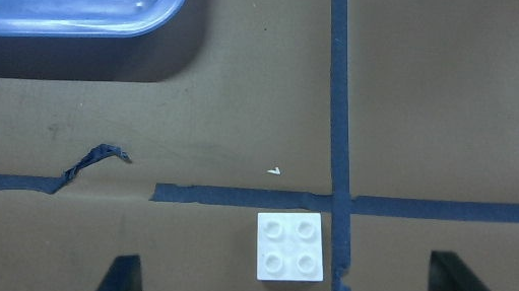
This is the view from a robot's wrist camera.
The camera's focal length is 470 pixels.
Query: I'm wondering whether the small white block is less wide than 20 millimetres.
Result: nope
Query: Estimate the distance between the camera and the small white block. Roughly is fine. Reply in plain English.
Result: The distance from the camera to the small white block is 231 millimetres.
